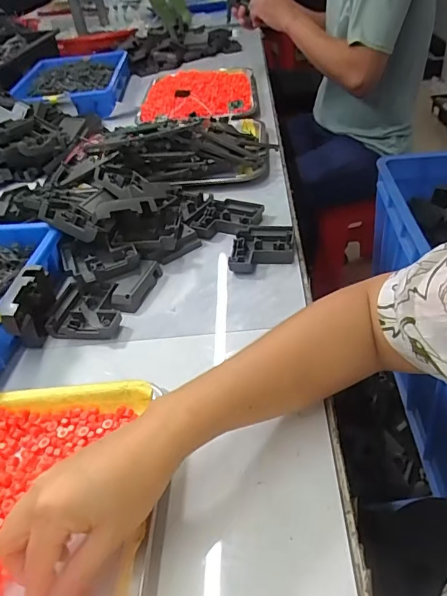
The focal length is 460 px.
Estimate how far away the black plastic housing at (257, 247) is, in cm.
57.3
